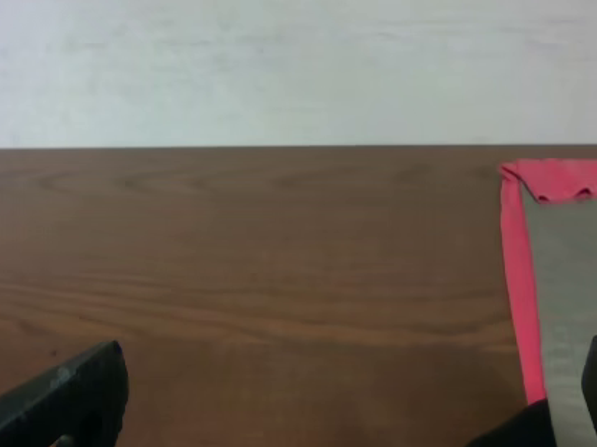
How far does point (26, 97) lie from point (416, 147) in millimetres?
523

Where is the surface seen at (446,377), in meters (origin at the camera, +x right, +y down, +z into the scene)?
(0.093, 0.097, 0.287)

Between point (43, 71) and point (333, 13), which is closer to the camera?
point (333, 13)

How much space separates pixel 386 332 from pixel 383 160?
0.907ft

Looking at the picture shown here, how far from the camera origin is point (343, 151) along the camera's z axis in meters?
0.584

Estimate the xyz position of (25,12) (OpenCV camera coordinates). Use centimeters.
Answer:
(-33.1, -25.9, 59.7)

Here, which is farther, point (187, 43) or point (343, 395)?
point (187, 43)

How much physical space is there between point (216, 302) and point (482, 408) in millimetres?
208

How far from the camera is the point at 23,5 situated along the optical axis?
59.3 centimetres

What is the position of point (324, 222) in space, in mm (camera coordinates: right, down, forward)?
(26, -2, 453)

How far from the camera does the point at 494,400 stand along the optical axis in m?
0.268

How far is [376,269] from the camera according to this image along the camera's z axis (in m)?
0.384

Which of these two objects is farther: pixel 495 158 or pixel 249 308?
pixel 495 158

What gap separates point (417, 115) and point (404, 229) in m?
0.190

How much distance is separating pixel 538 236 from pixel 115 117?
0.543m

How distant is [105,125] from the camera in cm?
65.7

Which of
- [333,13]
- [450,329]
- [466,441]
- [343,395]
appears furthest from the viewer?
[333,13]

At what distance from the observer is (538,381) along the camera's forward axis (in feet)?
0.890

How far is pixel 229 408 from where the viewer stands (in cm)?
29.1

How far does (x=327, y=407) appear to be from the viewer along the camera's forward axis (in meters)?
0.282

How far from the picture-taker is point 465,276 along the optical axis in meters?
0.361

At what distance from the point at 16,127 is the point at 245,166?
1.152 ft

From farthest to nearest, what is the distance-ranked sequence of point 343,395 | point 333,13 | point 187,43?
point 187,43 → point 333,13 → point 343,395
